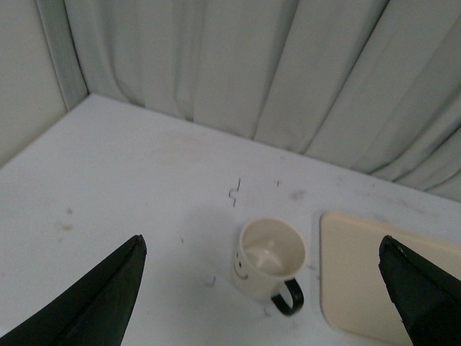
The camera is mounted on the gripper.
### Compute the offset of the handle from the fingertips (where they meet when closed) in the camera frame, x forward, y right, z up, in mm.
(253, 67, -112)

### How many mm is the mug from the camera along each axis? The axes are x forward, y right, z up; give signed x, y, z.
(458, 64, -123)

